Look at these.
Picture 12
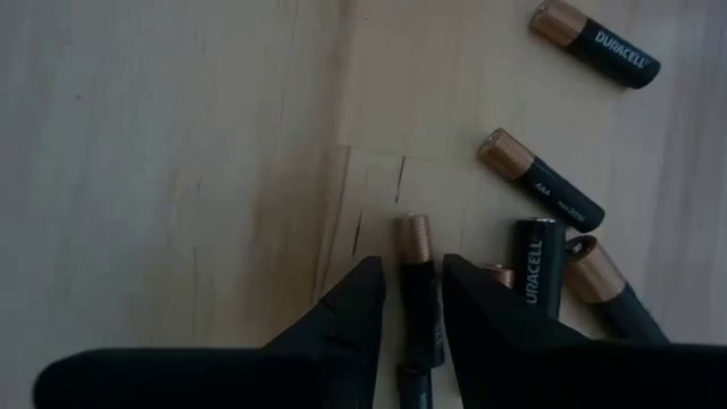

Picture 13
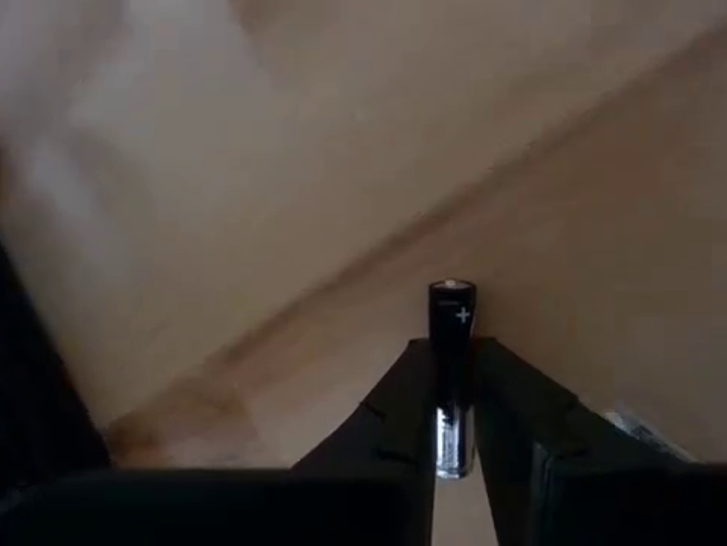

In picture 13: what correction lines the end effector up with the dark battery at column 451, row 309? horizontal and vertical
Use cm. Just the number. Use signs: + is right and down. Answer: (0.1, -1.3)
